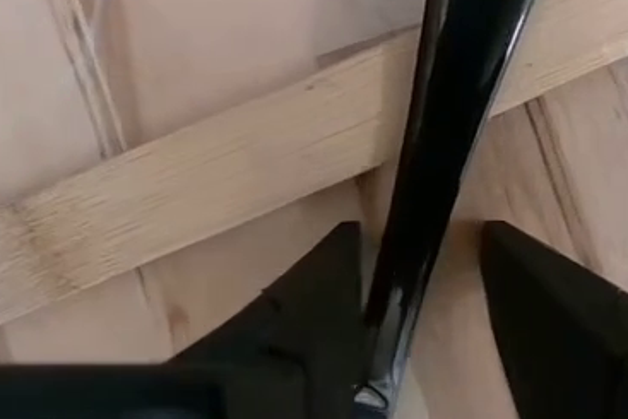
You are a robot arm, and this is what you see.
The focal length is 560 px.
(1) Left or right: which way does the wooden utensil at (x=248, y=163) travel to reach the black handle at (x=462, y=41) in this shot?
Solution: right
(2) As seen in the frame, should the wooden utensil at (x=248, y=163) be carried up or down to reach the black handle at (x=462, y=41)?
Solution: up
